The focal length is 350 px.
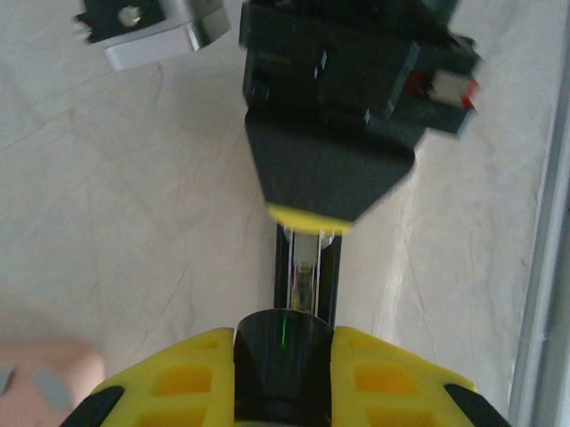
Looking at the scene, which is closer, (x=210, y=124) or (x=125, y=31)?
(x=125, y=31)

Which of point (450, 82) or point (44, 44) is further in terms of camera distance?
point (44, 44)

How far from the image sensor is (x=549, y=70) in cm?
21.2

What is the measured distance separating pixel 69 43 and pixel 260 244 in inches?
6.03

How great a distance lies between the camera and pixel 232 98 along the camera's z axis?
0.198 metres

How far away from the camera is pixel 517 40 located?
8.27 inches

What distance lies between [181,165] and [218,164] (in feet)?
0.068

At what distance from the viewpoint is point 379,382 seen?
0.233 feet

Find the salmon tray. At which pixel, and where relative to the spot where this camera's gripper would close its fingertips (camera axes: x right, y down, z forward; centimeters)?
(63, 360), offset (-12.2, 4.7, 10.1)

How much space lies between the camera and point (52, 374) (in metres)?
0.193

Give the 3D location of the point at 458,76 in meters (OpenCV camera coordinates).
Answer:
(0.046, -0.036, 0.090)

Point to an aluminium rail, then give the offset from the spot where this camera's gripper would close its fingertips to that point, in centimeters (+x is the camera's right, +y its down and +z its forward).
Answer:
[548, 268], offset (16.6, -0.2, 12.2)

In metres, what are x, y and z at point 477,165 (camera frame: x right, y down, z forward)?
(0.120, -0.029, 0.210)

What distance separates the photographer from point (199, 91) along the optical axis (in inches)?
7.72

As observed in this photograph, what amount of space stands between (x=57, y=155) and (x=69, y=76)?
1.72 inches

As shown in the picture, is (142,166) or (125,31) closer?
(125,31)

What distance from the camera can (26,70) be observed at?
18.9 cm

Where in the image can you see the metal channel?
(305,276)

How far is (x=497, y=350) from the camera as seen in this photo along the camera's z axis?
214 millimetres

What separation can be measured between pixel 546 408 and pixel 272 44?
0.270 meters
